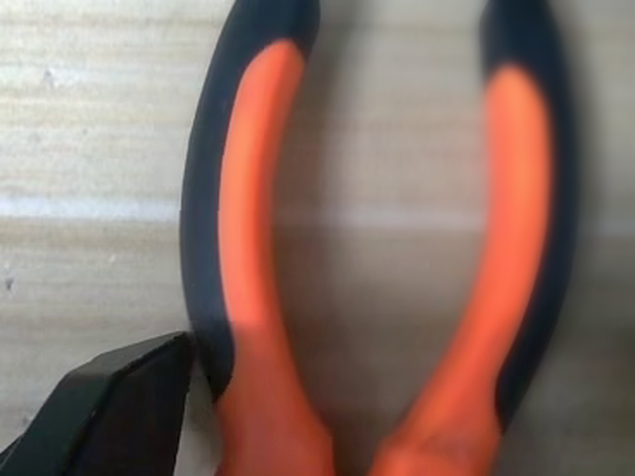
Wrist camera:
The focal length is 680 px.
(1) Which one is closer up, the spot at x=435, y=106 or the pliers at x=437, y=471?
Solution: Closer: the pliers at x=437, y=471
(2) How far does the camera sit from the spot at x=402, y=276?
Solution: Maybe 107mm.
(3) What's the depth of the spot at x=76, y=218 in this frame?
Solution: That's 111mm.
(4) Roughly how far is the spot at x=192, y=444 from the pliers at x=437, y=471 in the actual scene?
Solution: Roughly 38mm in a straight line.
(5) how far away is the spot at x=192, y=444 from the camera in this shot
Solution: That's 102mm.
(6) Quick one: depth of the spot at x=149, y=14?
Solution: Around 116mm.
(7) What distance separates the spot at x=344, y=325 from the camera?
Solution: It's roughly 106mm from the lens.
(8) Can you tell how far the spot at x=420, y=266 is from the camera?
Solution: The depth is 107mm.
